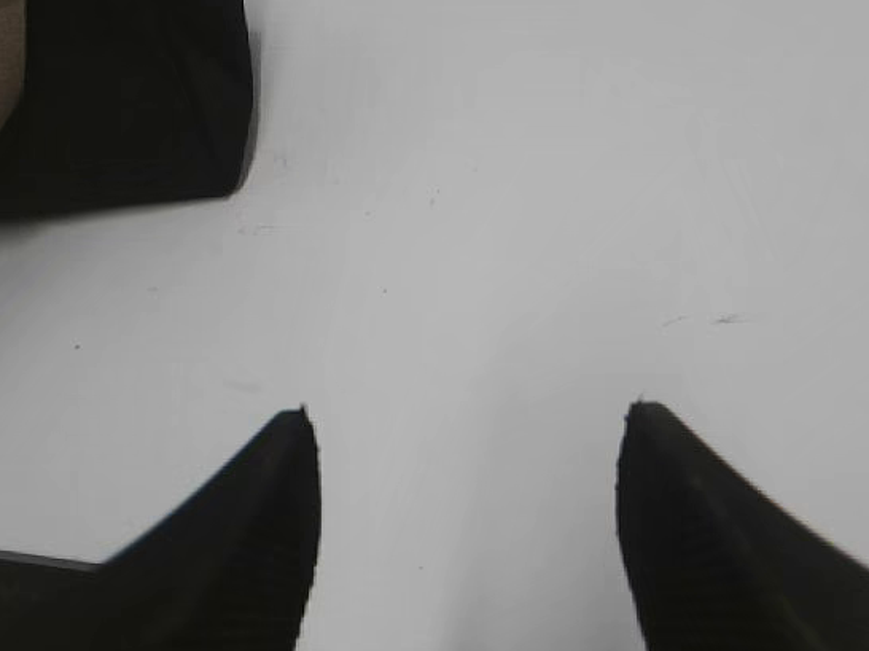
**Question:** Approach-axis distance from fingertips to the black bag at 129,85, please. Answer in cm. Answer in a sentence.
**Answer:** The gripper's remaining advance to be level with the black bag at 129,85 is 29.8 centimeters.

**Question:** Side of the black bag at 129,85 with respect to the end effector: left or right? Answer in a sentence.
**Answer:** To bring the tool in line with the black bag at 129,85, nudge it left.

